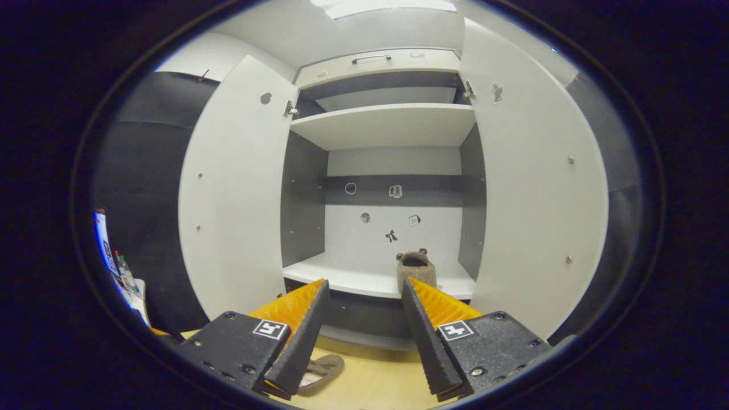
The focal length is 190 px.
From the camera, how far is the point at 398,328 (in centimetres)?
40.8

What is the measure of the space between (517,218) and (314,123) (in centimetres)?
50.1

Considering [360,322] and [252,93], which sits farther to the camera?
[360,322]

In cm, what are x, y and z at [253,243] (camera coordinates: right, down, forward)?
(-24.5, 8.5, 33.8)

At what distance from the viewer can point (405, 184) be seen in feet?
1.994

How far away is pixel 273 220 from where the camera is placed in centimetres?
40.6

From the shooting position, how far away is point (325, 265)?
0.522 metres

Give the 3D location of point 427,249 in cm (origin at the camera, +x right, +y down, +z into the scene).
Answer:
(21.1, 15.3, 58.0)

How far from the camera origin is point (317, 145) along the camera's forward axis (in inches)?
23.59

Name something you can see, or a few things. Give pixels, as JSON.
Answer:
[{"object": "wood floor", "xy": [376, 387]}]

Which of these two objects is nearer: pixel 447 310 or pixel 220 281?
pixel 447 310

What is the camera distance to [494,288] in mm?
211

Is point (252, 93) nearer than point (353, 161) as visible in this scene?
Yes

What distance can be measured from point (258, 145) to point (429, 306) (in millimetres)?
433

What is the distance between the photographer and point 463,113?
323mm

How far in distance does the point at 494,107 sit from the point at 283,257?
1.993 ft

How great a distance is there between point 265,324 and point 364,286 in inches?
13.08

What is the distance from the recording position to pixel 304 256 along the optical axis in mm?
548
